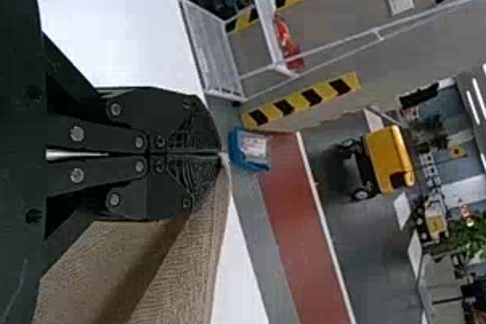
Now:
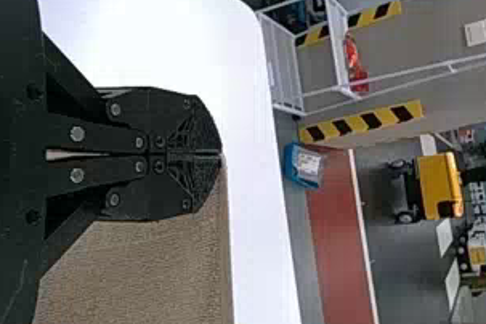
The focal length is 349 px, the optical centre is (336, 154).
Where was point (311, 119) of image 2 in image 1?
[253, 103]
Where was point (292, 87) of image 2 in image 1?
[228, 72]
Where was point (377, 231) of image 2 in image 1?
[335, 210]
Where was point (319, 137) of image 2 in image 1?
[263, 120]
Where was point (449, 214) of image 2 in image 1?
[402, 184]
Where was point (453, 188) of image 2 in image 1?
[402, 158]
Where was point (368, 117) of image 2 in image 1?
[308, 94]
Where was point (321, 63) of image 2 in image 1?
[255, 46]
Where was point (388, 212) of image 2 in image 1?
[344, 190]
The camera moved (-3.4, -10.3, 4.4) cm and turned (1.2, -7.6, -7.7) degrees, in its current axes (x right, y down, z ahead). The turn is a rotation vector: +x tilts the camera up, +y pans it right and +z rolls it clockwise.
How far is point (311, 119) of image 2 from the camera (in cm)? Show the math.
Match in image 1: (253, 103)
Lens distortion: small
Corrected for the turn = (253, 103) rotated by (-1.2, 7.6, 7.7) degrees = (308, 104)
Disparity in y = 104 - 119 = -15 px
Pixels from centre = 104 - 154 = -50 px
Depth = (focal length * move down - pixels from centre * move ahead) / disparity = (349 * (-10.3) - (-50) * 4.4) / (-15) = (-3594.7 - (-220)) / (-15) = -3374.7 / (-15) = 225.0 cm
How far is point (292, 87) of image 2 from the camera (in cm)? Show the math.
Match in image 1: (228, 72)
Lens distortion: small
Corrected for the turn = (228, 72) rotated by (-1.2, 7.6, 7.7) degrees = (288, 72)
Disparity in y = 72 - 87 = -15 px
Pixels from centre = 72 - 154 = -82 px
Depth = (focal length * move down - pixels from centre * move ahead) / disparity = (349 * (-10.3) - (-82) * 4.4) / (-15) = (-3594.7 - (-360.8)) / (-15) = -3233.9 / (-15) = 215.6 cm
